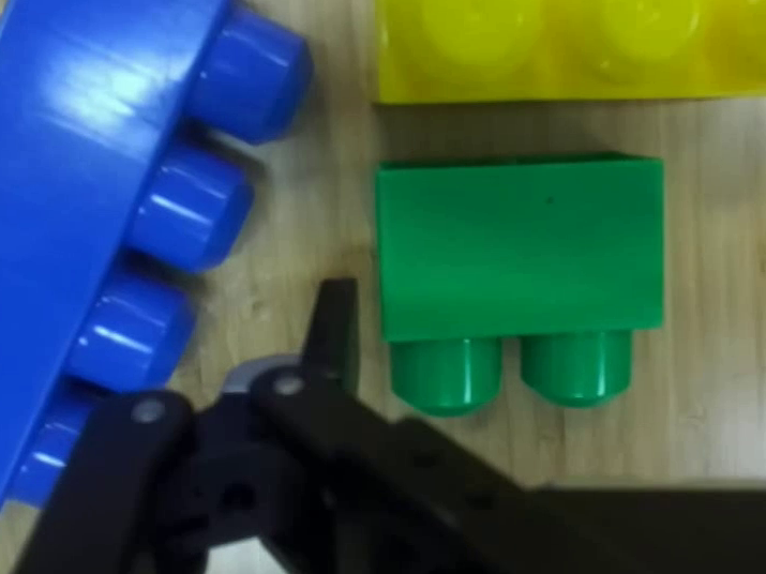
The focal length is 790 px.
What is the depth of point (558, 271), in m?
0.165
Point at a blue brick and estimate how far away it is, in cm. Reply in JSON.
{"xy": [24, 326], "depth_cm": 16.2}
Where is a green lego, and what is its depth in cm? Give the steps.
Position in the image: (519, 240)
Edge pixels: (381, 291), (662, 278)
Size in the image = √((662 − 381)² + (291 − 278)²) = 281 px
Physical size ≈ 6.0 cm
Distance from the camera = focal length × physical size / size in the image = 790 × 6.0 / 281 = 16.9 cm
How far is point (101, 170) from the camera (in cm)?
15.9
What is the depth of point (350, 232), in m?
0.197
